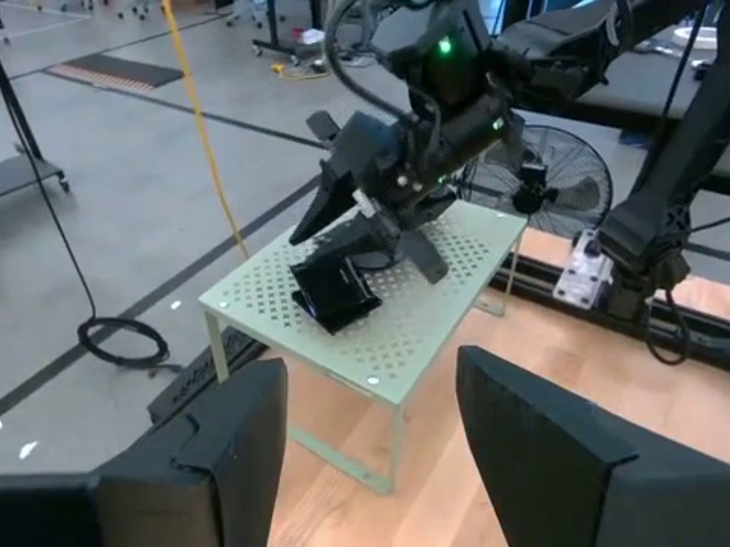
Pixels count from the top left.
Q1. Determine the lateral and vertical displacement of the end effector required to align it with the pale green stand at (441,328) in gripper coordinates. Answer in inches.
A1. 3.9 in right, then 5.6 in down

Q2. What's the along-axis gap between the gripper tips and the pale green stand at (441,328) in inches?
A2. 12.3 in

